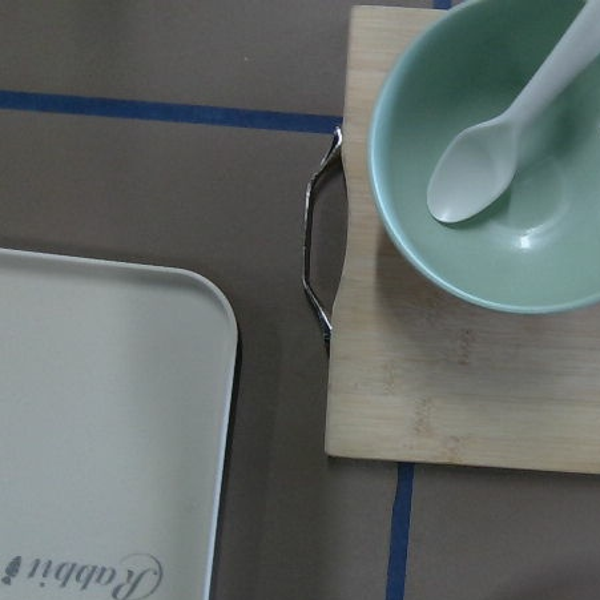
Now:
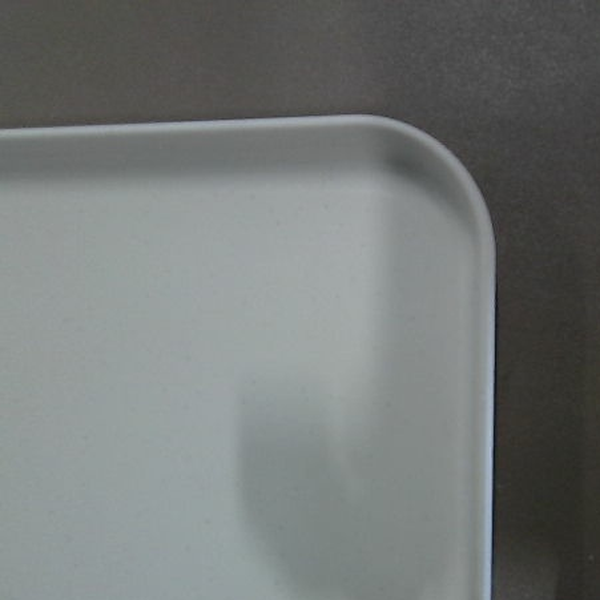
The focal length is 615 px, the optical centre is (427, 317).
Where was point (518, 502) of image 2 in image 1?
[240, 448]
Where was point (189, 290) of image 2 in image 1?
[92, 337]
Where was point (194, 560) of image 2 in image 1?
[83, 468]
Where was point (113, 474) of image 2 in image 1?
[43, 424]
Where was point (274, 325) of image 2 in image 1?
[134, 358]
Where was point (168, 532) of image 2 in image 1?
[70, 454]
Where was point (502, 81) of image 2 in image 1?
[252, 260]
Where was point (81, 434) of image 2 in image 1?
[27, 403]
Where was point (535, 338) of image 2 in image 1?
[254, 377]
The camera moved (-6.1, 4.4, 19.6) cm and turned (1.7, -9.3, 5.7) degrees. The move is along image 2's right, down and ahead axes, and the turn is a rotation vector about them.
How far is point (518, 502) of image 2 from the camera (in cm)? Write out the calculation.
Same point in image 1: (240, 448)
Lens distortion: small
Corrected for the turn = (240, 448) rotated by (-1.7, 9.3, -5.7) degrees = (358, 475)
Parallax in x = 358 − 518 = -160 px
Pixels from centre = 358 − 427 = -69 px
Depth = (focal length × move right − pixels from centre × move ahead) / parallax = (615 × (-6.1) − (-69) × 19.6) / (-160) = (-3751.5 − (-1352.4)) / (-160) = -2399.1 / (-160) = 15.0 cm
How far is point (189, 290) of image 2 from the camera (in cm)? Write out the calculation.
Same point in image 1: (92, 337)
Lens distortion: small
Corrected for the turn = (92, 337) rotated by (-1.7, 9.3, -5.7) degrees = (215, 379)
Parallax in y = 379 − 290 = 89 px
Pixels from centre = 379 − 317 = 62 px
Depth = (focal length × move down − pixels from centre × move ahead) / parallax = (615 × 4.4 − 62 × 19.6) / 89 = (2706 − 1215.2) / 89 = 1490.8 / 89 = 16.8 cm
